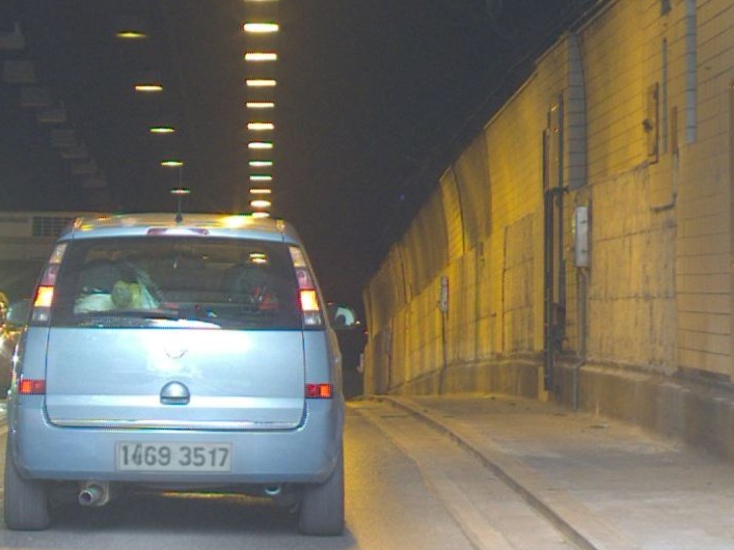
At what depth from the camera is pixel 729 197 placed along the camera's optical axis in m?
24.3

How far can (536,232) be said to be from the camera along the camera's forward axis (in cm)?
4337

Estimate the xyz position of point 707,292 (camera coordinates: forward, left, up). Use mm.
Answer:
(25821, -2460, -122)

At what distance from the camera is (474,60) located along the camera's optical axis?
4650cm

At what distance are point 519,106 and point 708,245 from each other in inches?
831

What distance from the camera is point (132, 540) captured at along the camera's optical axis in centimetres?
1749

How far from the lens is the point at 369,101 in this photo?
58.5 metres

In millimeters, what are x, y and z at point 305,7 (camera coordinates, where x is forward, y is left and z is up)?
(47081, 809, 3519)

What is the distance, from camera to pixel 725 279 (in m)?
24.6

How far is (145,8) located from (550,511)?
32100 mm

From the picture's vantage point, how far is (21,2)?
47273mm

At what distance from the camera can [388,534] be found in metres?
18.1

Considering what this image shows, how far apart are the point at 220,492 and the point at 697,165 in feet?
34.5

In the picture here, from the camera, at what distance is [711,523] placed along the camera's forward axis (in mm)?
17855

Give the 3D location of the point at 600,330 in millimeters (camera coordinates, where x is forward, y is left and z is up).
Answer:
(34144, -2230, -526)
